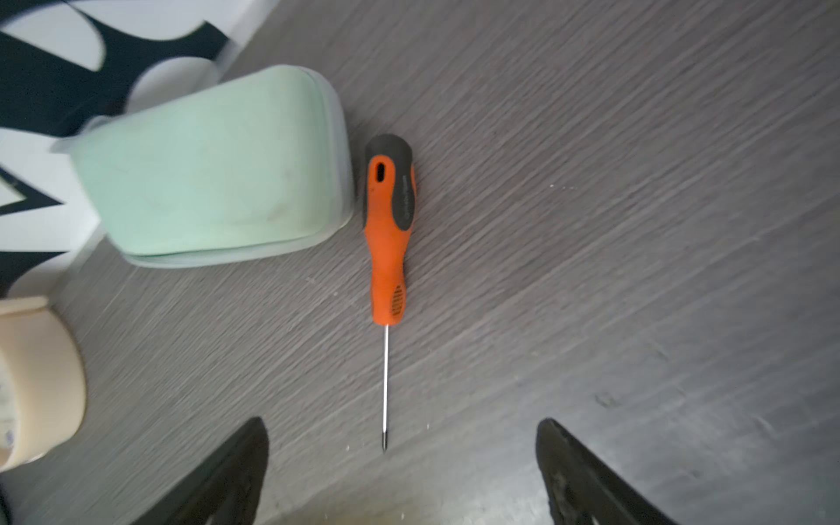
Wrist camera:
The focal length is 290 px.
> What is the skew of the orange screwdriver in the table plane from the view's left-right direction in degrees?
89
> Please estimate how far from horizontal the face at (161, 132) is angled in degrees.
3
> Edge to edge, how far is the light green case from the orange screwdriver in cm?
1.0
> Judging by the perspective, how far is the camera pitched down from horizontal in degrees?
73
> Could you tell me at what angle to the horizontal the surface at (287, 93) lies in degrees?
32
